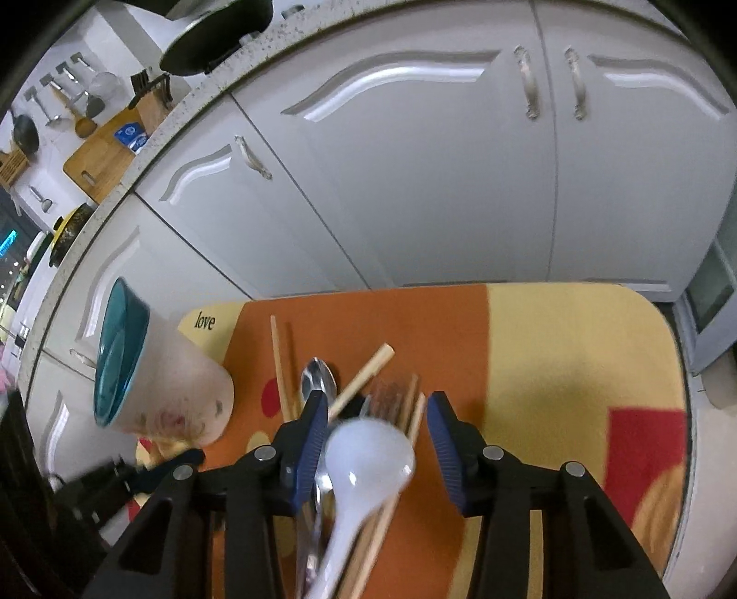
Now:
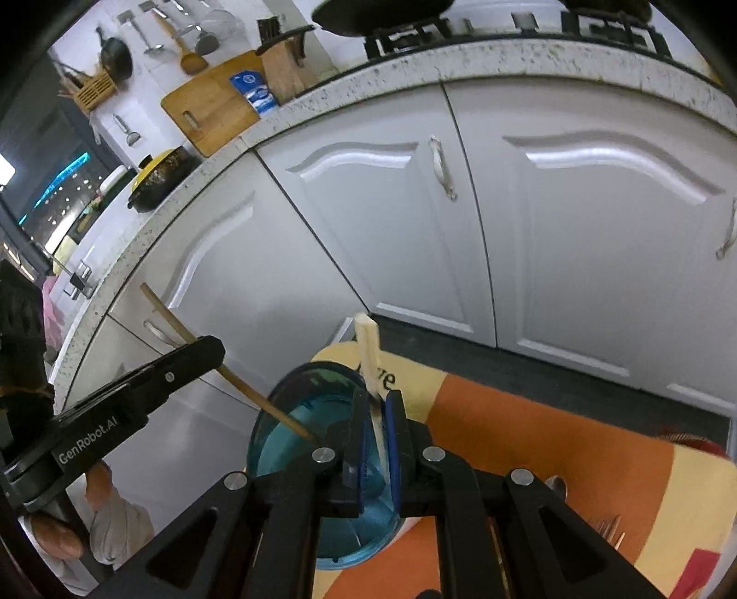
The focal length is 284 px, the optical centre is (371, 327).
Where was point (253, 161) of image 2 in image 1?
[134, 200]
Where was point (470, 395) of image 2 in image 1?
[258, 309]
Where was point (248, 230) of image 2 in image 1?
[138, 258]
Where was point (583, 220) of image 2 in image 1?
[373, 148]
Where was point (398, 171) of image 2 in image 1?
[226, 172]
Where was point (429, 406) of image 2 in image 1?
[232, 330]
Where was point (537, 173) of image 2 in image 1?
[317, 127]
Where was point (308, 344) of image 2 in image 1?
hidden
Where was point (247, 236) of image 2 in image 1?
[138, 264]
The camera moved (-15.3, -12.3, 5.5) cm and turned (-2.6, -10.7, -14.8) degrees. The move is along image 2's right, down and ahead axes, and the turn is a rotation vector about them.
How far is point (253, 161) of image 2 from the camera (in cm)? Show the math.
In image 1: (134, 200)
Lens distortion: too large to triangulate
Depth by eye ≈ 52.2 cm
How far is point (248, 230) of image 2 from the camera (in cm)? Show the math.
In image 1: (138, 258)
Lens distortion: too large to triangulate
Depth by eye ≈ 57.5 cm
